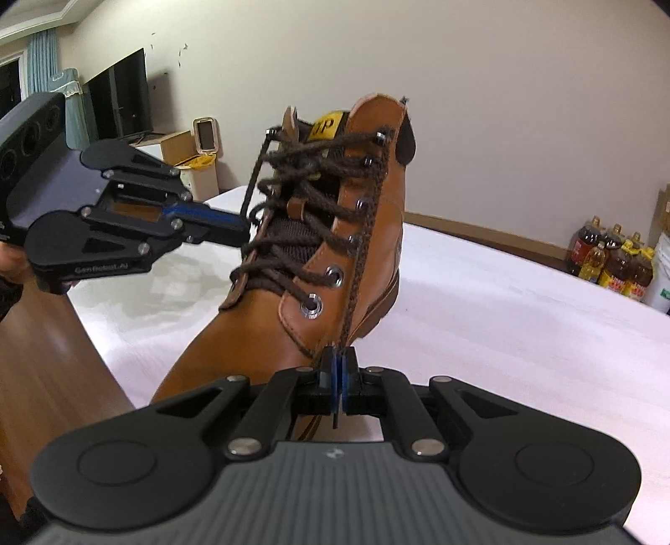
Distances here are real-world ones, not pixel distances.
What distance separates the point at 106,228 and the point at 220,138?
94.18 inches

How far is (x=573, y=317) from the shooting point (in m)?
0.296

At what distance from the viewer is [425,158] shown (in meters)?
1.627

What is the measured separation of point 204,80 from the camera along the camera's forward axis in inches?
71.92

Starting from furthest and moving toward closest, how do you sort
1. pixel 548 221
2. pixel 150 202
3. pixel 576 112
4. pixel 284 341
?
pixel 548 221 > pixel 576 112 > pixel 150 202 > pixel 284 341

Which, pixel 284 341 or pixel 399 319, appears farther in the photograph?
pixel 399 319

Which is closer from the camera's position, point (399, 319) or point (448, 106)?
point (399, 319)

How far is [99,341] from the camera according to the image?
258 millimetres

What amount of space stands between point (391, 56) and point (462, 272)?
5.097ft

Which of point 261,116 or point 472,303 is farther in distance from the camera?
point 261,116

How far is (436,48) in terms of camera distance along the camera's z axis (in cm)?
119.9

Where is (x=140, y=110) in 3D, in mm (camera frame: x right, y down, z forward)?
(-1788, -1572, 2030)

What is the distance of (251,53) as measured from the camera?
1.576 meters

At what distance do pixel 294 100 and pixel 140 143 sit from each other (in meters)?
1.559

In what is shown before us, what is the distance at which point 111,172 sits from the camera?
17.9 cm

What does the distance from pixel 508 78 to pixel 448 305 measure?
153.3cm

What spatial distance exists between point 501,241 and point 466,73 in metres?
1.008

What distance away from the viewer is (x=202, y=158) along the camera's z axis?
219.0 cm

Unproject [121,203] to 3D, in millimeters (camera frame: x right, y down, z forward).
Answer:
(-173, -64, 195)

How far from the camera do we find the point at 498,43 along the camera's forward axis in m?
1.036

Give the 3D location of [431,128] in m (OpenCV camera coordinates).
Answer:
(0.506, -0.864, 1.503)

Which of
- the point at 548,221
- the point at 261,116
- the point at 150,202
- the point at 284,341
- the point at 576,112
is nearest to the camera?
the point at 284,341

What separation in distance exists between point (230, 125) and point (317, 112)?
0.762 m
